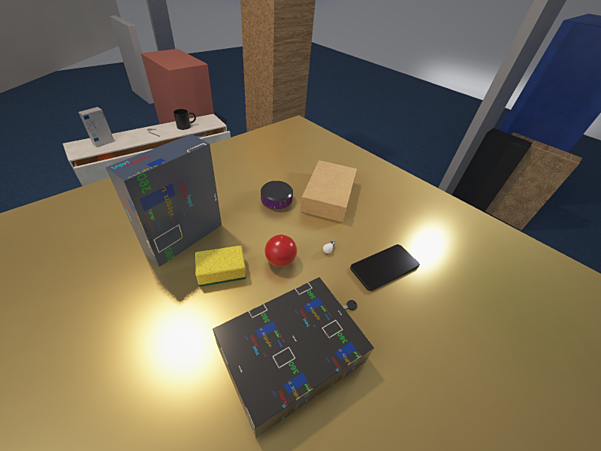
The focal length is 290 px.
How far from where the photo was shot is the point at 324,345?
0.445 meters

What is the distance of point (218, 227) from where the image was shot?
0.689 metres

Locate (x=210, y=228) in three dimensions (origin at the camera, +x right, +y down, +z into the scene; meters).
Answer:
(-0.207, 0.006, 0.668)

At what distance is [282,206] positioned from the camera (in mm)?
747

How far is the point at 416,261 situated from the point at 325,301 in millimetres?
270

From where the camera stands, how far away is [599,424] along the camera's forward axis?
454 millimetres

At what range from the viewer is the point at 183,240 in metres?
0.615

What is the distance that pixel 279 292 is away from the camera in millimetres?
576

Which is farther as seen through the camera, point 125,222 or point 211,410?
point 125,222

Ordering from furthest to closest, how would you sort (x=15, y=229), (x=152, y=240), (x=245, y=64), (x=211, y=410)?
(x=245, y=64) → (x=15, y=229) → (x=152, y=240) → (x=211, y=410)

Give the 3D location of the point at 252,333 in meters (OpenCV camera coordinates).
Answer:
(-0.074, 0.167, 0.449)

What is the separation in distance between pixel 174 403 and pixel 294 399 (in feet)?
0.601

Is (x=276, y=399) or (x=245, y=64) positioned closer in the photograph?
(x=276, y=399)

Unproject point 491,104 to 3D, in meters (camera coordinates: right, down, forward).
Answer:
(1.059, -0.672, 1.607)

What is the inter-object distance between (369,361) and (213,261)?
1.113 ft

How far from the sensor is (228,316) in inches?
20.94

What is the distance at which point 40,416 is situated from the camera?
0.403 meters

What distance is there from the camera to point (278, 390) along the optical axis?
1.296 ft

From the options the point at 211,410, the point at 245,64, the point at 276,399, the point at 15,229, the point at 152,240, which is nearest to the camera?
the point at 276,399

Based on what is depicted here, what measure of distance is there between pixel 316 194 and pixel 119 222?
471mm

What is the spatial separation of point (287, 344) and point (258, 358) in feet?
0.156

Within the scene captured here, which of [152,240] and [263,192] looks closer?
[152,240]

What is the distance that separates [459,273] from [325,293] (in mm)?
340
